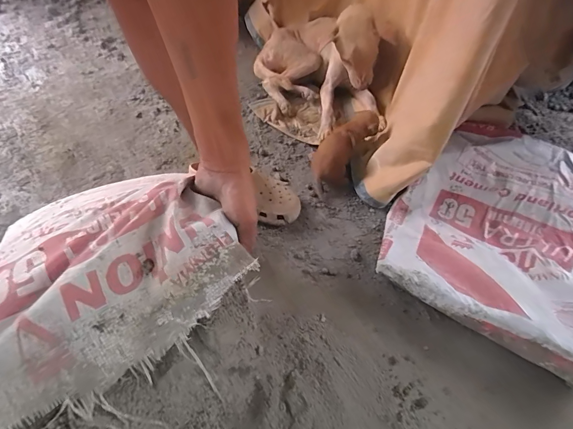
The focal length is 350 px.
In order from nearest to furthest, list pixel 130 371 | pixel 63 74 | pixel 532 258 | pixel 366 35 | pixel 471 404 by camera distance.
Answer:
pixel 130 371, pixel 471 404, pixel 532 258, pixel 366 35, pixel 63 74

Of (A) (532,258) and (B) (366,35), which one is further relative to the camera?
(B) (366,35)

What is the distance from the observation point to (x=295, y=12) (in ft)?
3.985

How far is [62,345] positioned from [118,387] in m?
0.073

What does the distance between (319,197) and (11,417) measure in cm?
67.1

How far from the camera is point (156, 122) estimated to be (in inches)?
38.66

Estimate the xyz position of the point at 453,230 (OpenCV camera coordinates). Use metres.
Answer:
(0.360, 0.035, 0.765)

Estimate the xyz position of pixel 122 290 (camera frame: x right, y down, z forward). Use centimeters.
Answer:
(-17.6, 8.2, 37.0)

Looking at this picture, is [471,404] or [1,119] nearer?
[471,404]

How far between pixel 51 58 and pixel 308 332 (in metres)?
1.227

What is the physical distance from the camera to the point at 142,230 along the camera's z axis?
388 millimetres

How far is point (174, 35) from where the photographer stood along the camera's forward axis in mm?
315

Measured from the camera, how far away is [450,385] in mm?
573

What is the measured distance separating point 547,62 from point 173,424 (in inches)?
51.53

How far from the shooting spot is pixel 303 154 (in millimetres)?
951

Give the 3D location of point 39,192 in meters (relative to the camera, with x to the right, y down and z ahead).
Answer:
(-0.578, -0.052, 0.802)

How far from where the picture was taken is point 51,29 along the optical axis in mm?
1272

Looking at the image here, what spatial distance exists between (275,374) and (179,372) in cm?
17.6

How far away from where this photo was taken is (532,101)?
1246 mm

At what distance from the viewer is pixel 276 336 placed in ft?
1.916

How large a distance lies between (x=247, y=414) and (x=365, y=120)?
27.06 inches

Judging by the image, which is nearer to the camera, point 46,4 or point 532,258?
point 532,258

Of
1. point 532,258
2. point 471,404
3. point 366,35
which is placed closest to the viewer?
point 471,404
